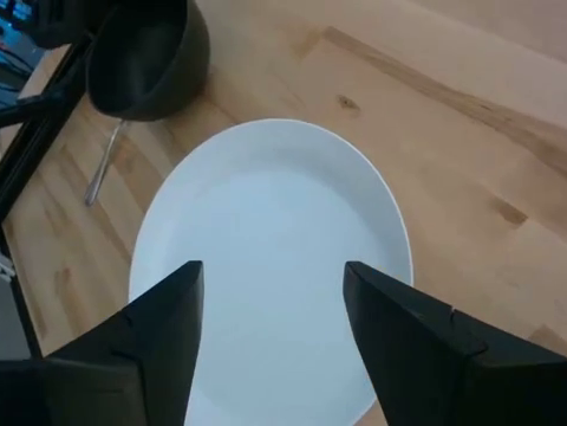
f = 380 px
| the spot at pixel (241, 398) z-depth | 31 cm |
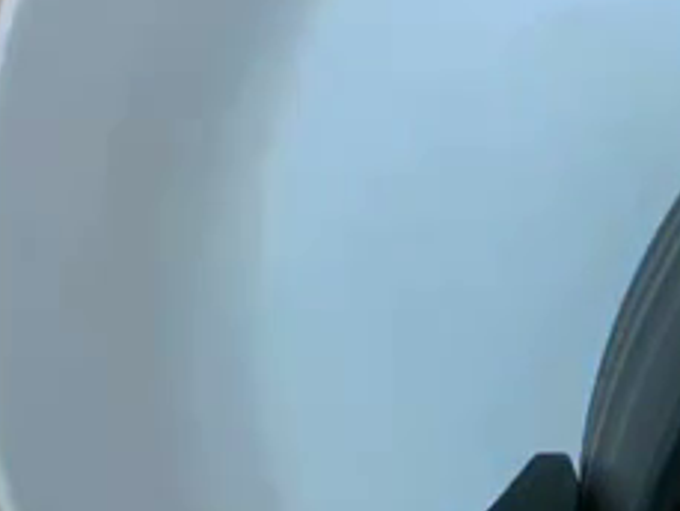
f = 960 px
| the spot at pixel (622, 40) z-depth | 17 cm |
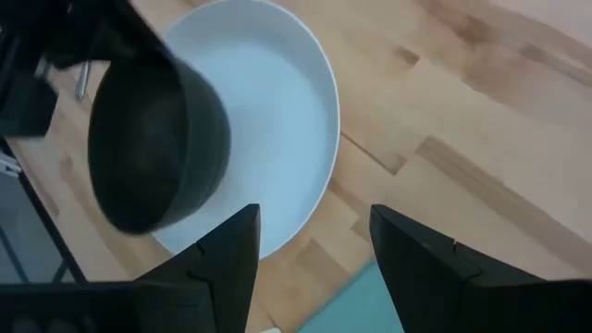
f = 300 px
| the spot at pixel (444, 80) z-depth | 23 cm |
